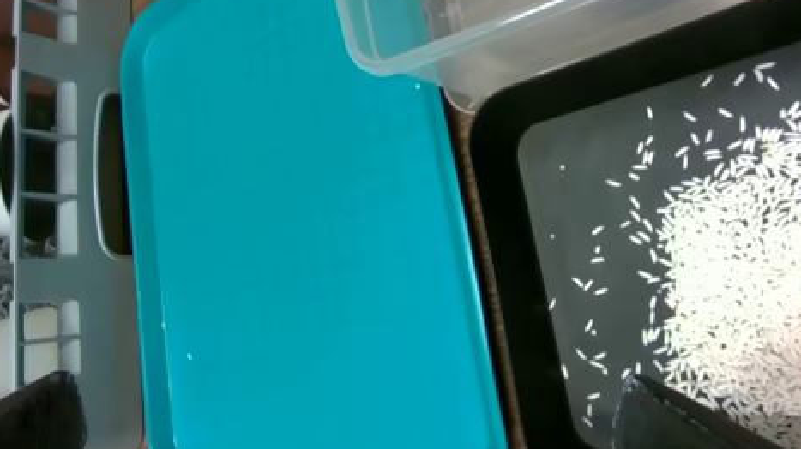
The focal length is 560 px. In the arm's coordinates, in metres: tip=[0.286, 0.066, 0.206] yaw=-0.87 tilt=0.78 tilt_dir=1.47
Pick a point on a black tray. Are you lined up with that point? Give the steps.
Black tray: pixel (506, 151)
Going straight down, the gripper lands at: (598, 310)
Offset right in the image ~ -0.041 m
Offset up in the image ~ 0.082 m
Image right, in the arm's axes = (cos(yaw), sin(yaw)) = (cos(-0.87), sin(-0.87)) = (0.645, -0.764)
Image up, in the arm's axes = (-sin(yaw), cos(yaw)) = (0.764, 0.645)
Move = offset right * image right + offset up * image up = -0.041 * (0.645, -0.764) + 0.082 * (0.764, 0.645) = (0.036, 0.084) m
New position = tip + move = (0.286, 0.066) + (0.036, 0.084) = (0.322, 0.150) m
Length of the move = sqrt(0.036**2 + 0.084**2) = 0.091 m
Lined up (within 0.02 m)? 0.091 >= 0.02, so no
